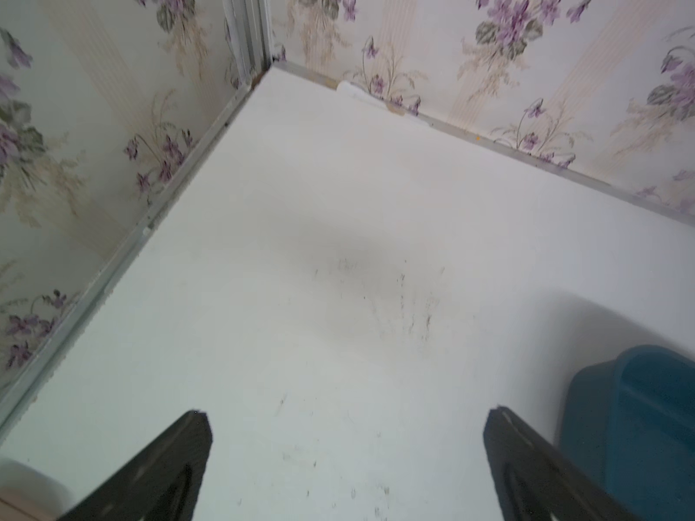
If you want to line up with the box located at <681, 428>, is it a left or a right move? right
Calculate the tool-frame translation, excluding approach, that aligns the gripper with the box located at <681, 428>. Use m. 0.317 right, 0.175 down
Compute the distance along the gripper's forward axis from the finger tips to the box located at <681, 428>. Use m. 0.116
